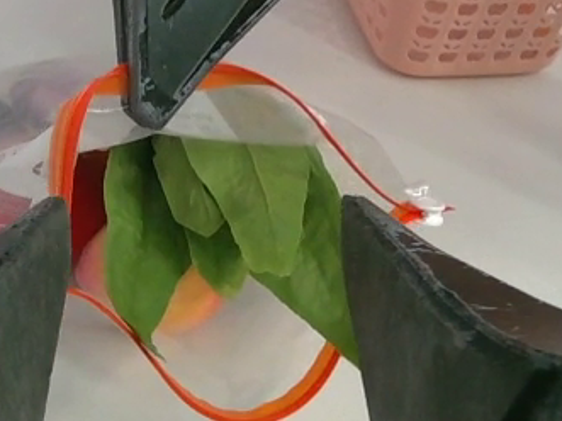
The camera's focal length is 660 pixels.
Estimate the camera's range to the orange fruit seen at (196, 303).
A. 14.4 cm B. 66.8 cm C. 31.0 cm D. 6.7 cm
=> C
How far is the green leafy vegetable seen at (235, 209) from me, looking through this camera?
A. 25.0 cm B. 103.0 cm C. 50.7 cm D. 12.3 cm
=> A
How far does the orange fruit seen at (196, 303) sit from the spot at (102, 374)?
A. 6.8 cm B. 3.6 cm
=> A
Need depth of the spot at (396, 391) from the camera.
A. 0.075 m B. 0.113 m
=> B
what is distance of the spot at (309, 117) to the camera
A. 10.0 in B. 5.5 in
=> A
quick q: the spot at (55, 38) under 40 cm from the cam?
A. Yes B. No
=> B
